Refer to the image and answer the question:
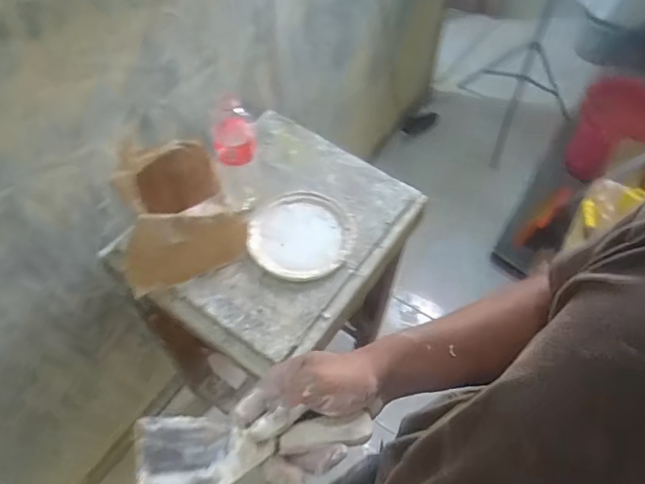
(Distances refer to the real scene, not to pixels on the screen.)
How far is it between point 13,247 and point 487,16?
2450 mm

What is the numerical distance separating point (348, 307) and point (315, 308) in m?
0.062

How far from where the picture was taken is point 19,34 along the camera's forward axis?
2.051 feet

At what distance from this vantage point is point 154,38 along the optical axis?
31.88 inches

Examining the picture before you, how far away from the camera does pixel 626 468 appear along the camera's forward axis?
197 millimetres

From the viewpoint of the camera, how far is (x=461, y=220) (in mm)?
1973

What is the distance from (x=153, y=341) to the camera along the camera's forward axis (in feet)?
3.881

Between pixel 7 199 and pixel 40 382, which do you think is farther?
pixel 40 382

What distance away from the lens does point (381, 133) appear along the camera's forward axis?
1.828 metres

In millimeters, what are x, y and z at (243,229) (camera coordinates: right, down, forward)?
(-123, -19, 760)

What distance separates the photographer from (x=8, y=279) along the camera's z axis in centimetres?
79.8

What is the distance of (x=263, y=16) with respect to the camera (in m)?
1.069

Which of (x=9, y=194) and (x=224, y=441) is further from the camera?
(x=9, y=194)

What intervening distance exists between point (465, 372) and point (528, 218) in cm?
155.1

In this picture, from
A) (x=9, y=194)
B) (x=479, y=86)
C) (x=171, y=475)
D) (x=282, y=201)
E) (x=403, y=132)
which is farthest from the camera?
(x=479, y=86)

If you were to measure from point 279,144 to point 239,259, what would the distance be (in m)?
0.269

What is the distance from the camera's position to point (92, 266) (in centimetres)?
93.1

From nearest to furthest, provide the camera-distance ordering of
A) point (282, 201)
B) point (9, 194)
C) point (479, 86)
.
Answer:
point (9, 194), point (282, 201), point (479, 86)

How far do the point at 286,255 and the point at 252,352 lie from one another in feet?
0.624

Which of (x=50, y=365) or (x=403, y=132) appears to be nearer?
(x=50, y=365)

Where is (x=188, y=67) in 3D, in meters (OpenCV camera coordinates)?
(-0.246, -0.323, 0.902)

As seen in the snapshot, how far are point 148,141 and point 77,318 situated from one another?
0.381 m

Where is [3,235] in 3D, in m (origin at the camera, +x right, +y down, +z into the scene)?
(-0.478, -0.010, 0.747)
